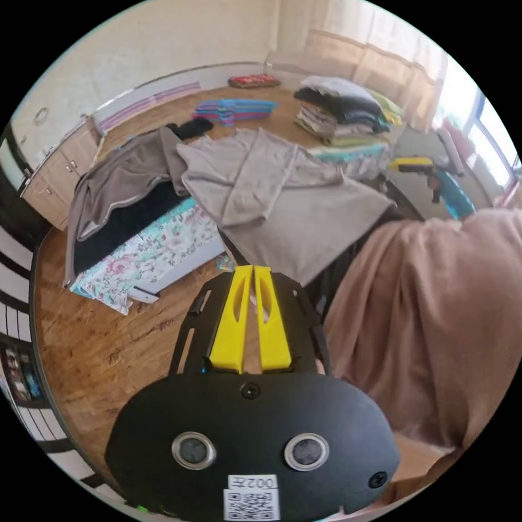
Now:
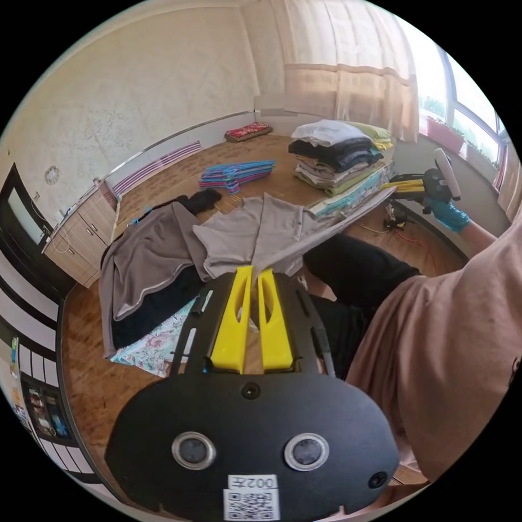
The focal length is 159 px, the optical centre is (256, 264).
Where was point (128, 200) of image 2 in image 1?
[113, 135]
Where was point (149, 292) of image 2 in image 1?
[117, 207]
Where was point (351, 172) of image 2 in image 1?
[354, 131]
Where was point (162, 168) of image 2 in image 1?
[155, 105]
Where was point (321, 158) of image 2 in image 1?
[325, 107]
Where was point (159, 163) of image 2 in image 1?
[152, 100]
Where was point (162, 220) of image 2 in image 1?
[145, 144]
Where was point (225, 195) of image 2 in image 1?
[217, 125]
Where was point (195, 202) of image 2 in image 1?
[184, 129]
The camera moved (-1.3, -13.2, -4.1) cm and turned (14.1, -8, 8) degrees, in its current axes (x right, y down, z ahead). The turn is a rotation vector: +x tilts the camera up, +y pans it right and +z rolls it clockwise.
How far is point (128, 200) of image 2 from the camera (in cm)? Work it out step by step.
In image 1: (113, 135)
Lens distortion: too large to triangulate
Estimated depth ≈ 145.6 cm
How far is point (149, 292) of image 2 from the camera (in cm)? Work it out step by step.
In image 1: (117, 207)
Lens distortion: too large to triangulate
Estimated depth ≈ 53.8 cm
